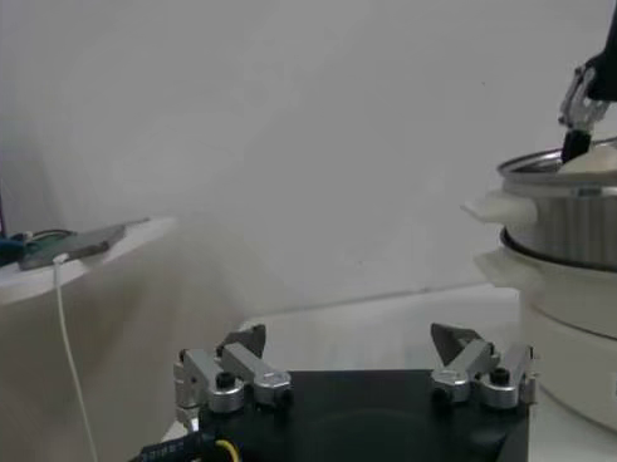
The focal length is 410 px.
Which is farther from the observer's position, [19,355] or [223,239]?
[19,355]

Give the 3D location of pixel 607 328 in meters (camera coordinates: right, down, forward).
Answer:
(0.226, 0.073, 0.297)

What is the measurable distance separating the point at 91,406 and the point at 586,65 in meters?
1.004

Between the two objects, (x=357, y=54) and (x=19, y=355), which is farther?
(x=19, y=355)

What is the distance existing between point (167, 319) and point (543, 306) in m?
0.661

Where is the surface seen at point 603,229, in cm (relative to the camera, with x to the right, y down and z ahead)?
(20.8, -0.1, 27.9)

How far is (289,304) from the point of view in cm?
75.5

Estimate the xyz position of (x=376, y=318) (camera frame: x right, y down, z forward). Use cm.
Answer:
(10.8, 13.8, 64.7)

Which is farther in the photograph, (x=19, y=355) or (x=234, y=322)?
(x=19, y=355)

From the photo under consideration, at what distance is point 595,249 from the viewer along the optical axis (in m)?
0.288

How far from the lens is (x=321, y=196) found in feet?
2.320

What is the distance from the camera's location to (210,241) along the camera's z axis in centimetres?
75.4

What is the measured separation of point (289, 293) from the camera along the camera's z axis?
0.751 metres

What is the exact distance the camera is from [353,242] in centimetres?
71.5

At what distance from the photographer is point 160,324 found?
2.636 feet

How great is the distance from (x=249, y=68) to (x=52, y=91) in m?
0.361

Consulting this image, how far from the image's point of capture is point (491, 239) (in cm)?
67.8

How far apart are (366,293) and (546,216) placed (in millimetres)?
434

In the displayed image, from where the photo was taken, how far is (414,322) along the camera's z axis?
60.5 cm

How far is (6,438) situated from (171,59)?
2.876ft

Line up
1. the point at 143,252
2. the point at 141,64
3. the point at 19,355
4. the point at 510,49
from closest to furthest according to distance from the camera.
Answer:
1. the point at 510,49
2. the point at 141,64
3. the point at 143,252
4. the point at 19,355

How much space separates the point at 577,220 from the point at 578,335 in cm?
9.9

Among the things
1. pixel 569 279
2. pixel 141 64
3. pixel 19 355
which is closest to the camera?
pixel 569 279
